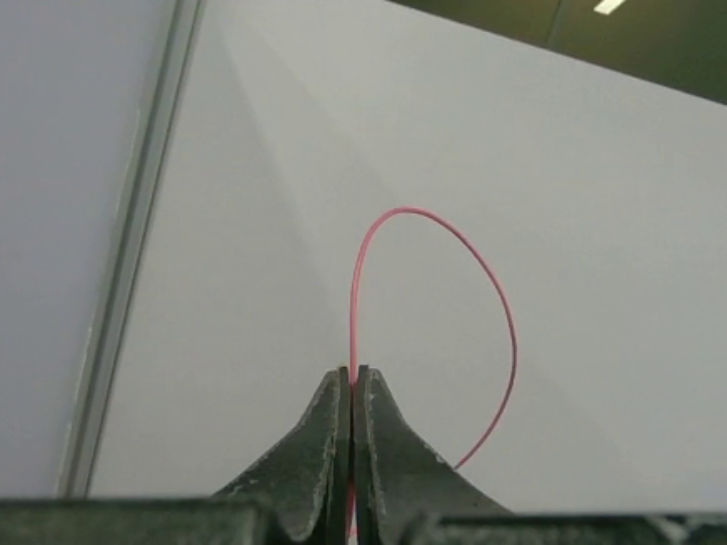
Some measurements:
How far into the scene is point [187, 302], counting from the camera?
75.1 centimeters
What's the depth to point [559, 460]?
73.0 centimeters
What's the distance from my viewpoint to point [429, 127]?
69.9 centimeters
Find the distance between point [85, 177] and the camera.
64.4 centimeters
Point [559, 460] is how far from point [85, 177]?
58.9 centimeters
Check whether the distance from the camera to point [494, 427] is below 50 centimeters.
nope
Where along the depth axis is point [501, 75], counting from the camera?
68.5 centimeters
